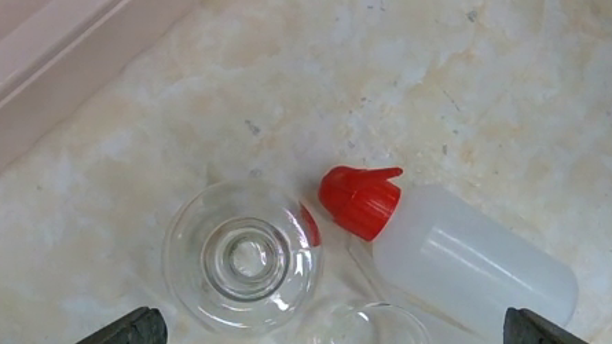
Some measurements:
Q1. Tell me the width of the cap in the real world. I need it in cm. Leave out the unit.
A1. 3.9

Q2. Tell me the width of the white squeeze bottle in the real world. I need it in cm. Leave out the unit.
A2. 5.7

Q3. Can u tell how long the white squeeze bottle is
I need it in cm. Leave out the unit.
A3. 14.8

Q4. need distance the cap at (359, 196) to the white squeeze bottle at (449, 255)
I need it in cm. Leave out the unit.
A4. 5.6

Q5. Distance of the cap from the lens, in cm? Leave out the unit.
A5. 30.6

